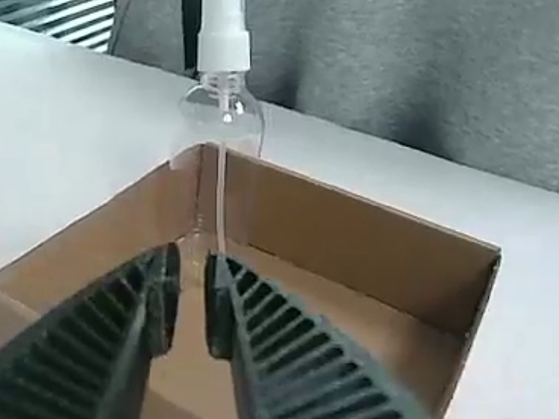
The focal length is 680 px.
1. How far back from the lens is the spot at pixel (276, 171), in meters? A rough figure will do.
~0.33m
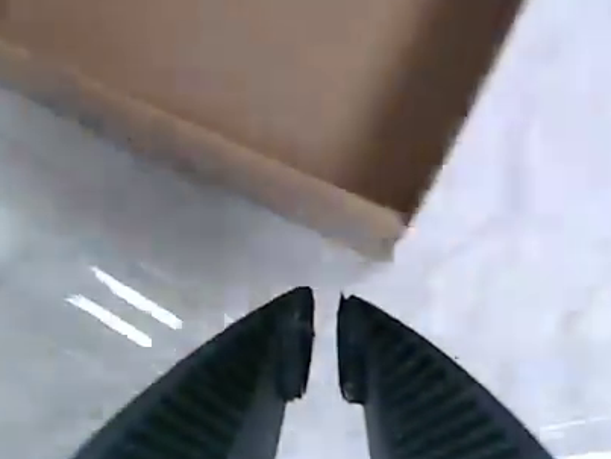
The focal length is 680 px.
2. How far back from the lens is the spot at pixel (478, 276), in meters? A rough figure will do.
~0.21m
